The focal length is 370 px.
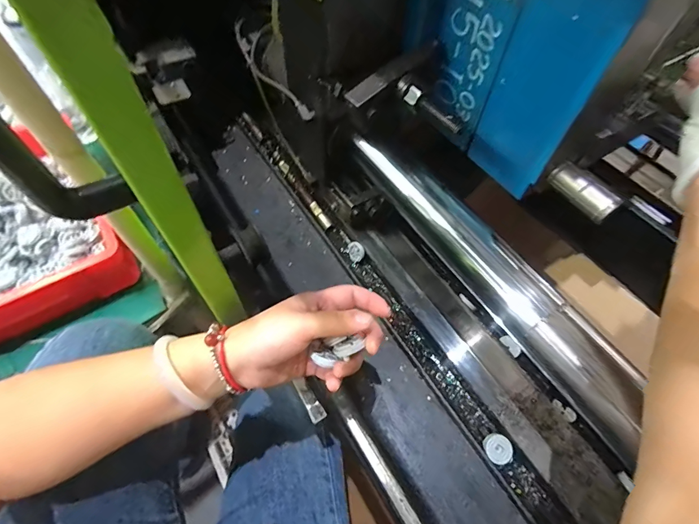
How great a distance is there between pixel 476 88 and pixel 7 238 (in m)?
0.68

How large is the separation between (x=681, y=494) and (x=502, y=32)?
0.38 m

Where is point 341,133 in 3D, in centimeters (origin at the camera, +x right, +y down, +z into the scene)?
(-1.0, -16.8, 47.8)

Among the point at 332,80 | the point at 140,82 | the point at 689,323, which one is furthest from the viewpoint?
the point at 140,82

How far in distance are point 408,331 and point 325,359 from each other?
219mm

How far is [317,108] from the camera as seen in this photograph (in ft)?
1.52

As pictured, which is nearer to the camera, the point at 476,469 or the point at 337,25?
the point at 337,25

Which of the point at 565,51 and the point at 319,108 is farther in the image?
the point at 319,108

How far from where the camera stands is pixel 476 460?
1.387ft

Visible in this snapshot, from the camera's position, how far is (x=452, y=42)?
0.39 meters

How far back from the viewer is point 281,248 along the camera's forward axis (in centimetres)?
56.2

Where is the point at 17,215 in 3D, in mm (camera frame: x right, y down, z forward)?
(-493, -70, 557)

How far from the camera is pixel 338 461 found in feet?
1.69

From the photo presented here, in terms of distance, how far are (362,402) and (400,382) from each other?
5.2cm

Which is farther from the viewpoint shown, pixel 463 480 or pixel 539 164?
pixel 463 480

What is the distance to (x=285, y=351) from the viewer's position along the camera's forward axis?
283mm

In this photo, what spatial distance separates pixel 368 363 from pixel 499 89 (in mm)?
347

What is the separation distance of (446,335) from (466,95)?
29.3 centimetres

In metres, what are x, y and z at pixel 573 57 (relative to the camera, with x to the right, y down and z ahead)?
(0.185, -0.169, 0.297)

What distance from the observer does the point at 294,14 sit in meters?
0.40

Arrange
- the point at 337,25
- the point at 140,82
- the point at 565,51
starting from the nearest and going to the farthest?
the point at 565,51
the point at 337,25
the point at 140,82

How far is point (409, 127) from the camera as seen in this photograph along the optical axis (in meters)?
0.52

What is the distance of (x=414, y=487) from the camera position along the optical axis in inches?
16.18
